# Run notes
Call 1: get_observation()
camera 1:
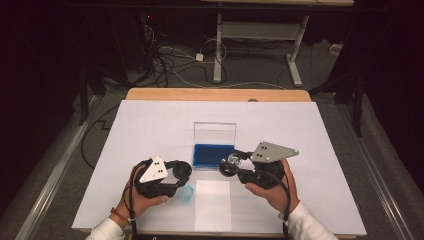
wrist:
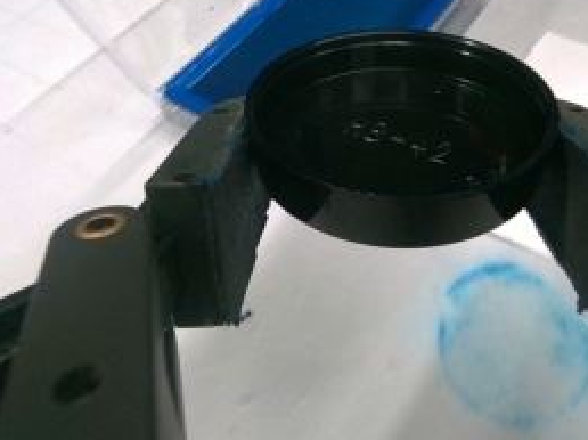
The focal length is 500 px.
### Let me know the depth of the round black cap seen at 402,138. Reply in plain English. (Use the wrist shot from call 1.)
Relative to the camera, the round black cap seen at 402,138 sits at a depth of 0.093 meters.

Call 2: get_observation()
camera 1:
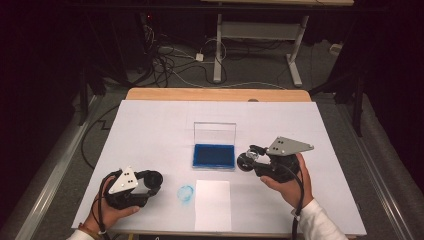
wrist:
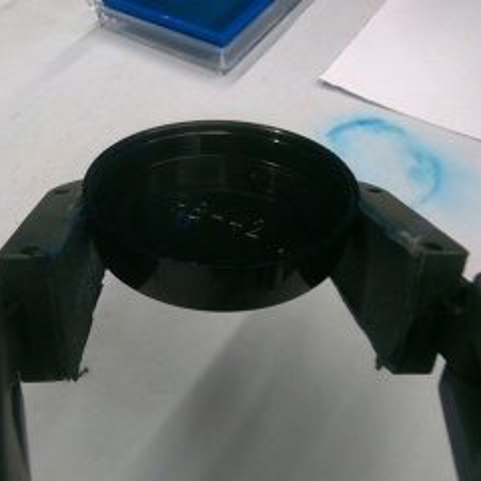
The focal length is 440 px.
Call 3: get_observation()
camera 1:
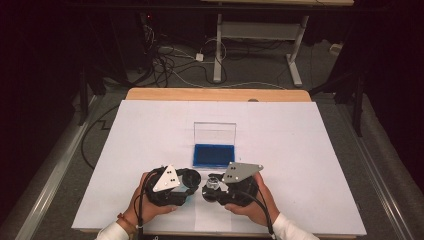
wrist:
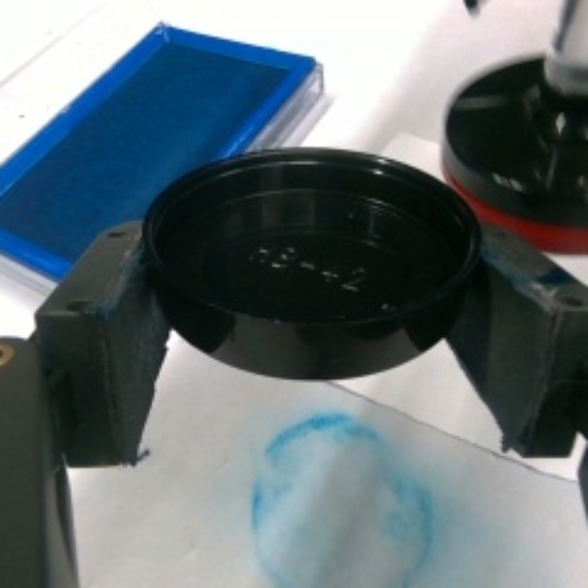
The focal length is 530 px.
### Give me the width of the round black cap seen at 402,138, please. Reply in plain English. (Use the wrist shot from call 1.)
The real width of the round black cap seen at 402,138 is roughly 0.048 meters.

